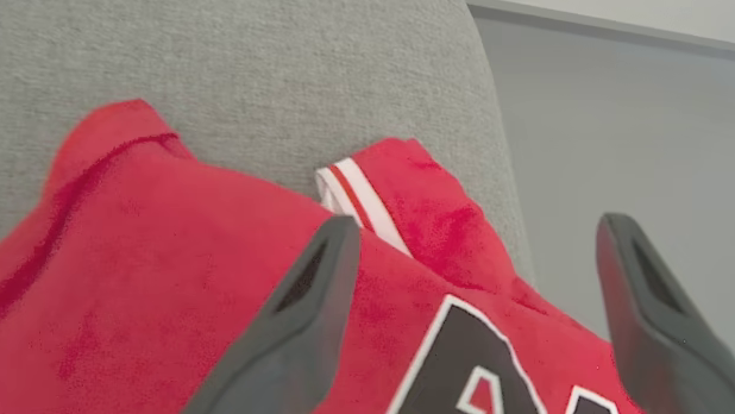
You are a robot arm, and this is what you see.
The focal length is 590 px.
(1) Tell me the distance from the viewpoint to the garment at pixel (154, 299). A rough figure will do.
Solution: 8 inches.
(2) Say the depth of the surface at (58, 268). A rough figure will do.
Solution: 8 inches.
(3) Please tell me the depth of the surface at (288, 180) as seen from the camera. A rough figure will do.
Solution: 11 inches.
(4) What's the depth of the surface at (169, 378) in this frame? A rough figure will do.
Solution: 8 inches.
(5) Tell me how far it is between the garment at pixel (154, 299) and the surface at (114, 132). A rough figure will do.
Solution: 3 inches.
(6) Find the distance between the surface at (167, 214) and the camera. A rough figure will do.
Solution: 9 inches.
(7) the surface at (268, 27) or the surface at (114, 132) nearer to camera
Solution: The surface at (114, 132).
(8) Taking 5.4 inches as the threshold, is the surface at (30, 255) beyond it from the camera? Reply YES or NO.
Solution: YES.
